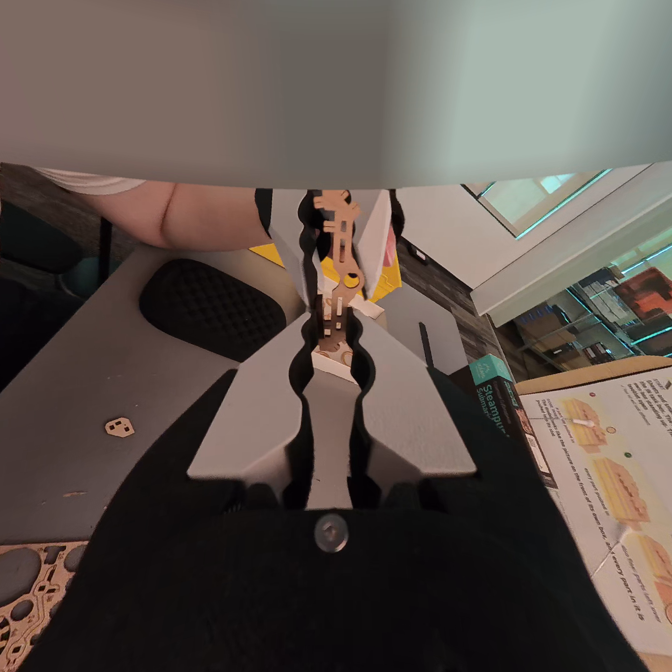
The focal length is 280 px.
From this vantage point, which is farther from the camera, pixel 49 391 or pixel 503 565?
pixel 49 391

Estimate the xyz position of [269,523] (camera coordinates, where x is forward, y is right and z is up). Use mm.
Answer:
(51, -12, -34)

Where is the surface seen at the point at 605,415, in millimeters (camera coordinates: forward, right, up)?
(396, 378, -111)

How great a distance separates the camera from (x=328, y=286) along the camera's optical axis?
55.9 cm

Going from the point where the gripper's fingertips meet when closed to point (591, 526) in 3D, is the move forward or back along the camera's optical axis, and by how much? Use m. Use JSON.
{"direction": "forward", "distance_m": 0.189}

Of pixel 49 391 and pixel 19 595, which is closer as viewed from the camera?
pixel 19 595

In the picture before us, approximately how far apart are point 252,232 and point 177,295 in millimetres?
124

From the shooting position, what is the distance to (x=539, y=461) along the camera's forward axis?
0.349 m

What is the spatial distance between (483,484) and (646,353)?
512.9 cm

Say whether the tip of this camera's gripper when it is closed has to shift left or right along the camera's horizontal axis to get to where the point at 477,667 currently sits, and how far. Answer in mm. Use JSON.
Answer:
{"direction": "right", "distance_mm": 20}

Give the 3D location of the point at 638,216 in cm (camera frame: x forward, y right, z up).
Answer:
(242.0, 260.0, 102.3)

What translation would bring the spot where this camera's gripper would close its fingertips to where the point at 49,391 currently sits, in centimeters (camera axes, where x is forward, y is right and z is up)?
(10.1, -25.6, -6.3)

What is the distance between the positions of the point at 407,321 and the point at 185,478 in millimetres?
676

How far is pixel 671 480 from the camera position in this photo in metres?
0.328

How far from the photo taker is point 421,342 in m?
0.689

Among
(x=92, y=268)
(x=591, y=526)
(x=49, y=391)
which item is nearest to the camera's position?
(x=49, y=391)

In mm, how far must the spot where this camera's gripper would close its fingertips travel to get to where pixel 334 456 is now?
294

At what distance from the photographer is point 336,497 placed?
35.8 centimetres

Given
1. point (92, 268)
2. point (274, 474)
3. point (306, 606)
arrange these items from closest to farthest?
point (306, 606) → point (274, 474) → point (92, 268)

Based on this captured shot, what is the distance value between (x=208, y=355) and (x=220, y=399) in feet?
0.999

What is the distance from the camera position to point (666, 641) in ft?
0.900

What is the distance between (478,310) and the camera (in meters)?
3.407

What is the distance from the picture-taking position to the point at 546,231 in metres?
3.018

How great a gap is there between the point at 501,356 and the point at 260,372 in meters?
3.525

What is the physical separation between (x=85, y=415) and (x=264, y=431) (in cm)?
28.6

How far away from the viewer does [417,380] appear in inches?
3.52

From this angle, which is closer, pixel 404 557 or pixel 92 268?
pixel 404 557
